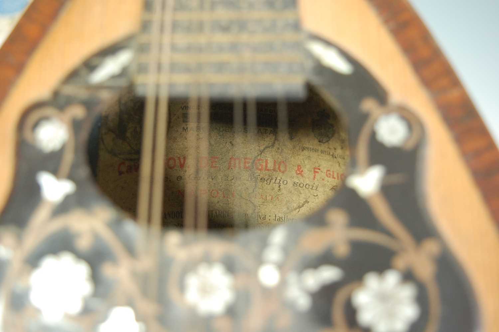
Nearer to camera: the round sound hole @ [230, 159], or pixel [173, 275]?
pixel [173, 275]
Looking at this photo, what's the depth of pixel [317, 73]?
15.5 centimetres
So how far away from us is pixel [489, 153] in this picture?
14.9 centimetres
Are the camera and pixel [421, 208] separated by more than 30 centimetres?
no
